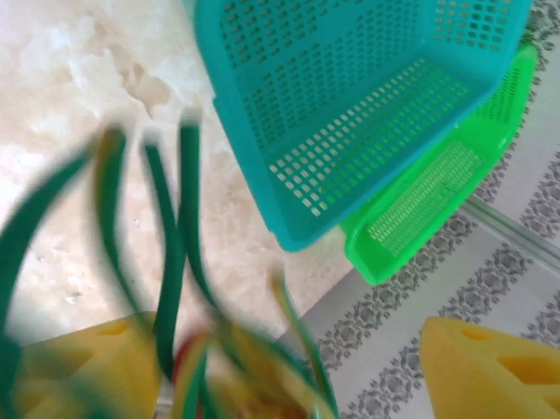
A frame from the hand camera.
What side-to-side motion aligns the claw with the teal basket near (341,72)? Report lengths in cm. Digits only. Count right as positive.

5.2

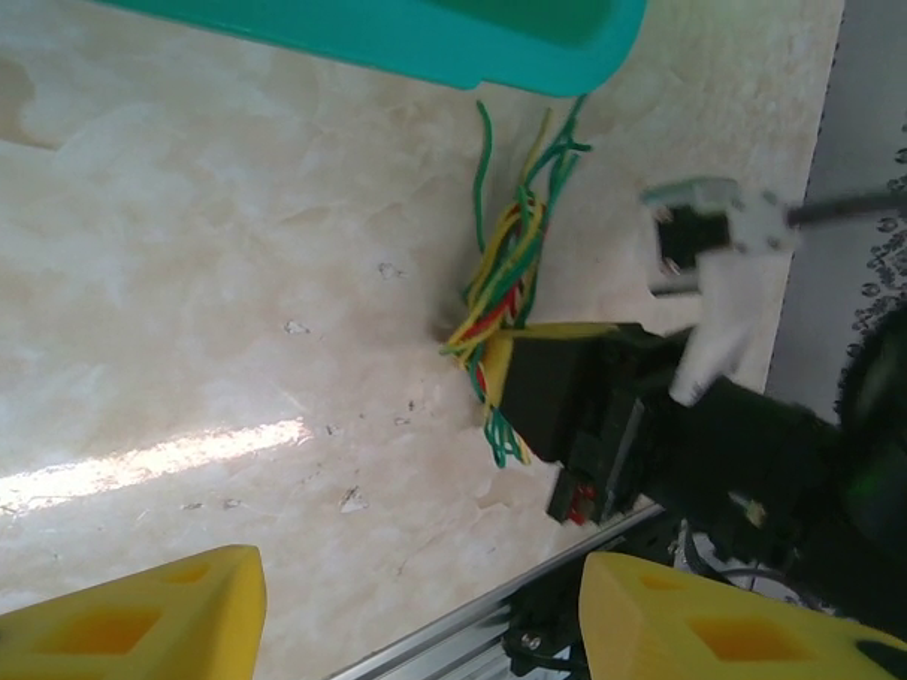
What side-to-side motion aligns the claw with the teal basket near (559,48)? Report lengths in cm. Digits only. Use signs: + is right.

3.7

